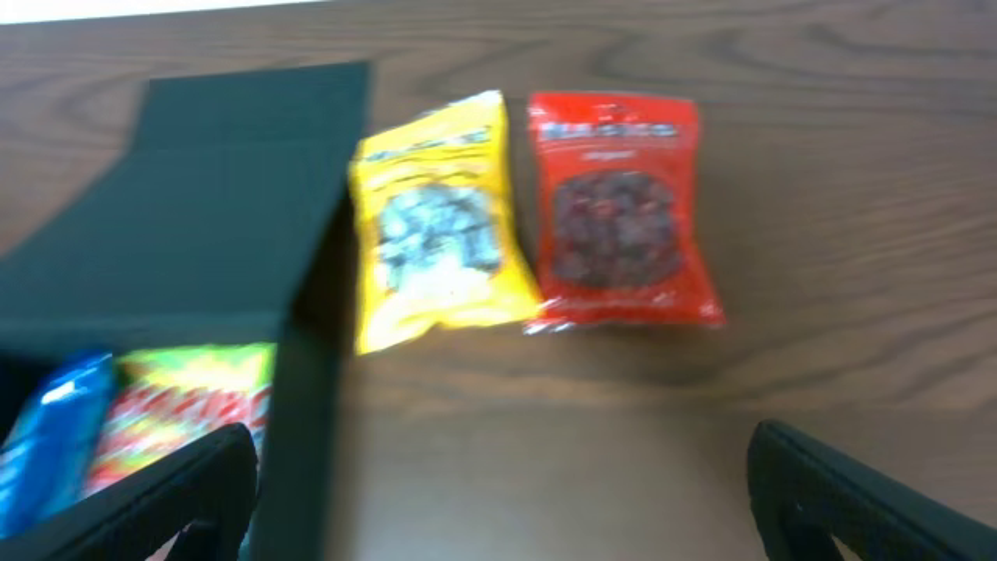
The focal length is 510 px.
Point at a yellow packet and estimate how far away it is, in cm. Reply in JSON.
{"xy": [444, 273], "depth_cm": 30.7}
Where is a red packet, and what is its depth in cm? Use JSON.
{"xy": [620, 270], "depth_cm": 29.8}
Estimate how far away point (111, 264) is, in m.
0.293
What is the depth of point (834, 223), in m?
0.324
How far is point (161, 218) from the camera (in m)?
0.324
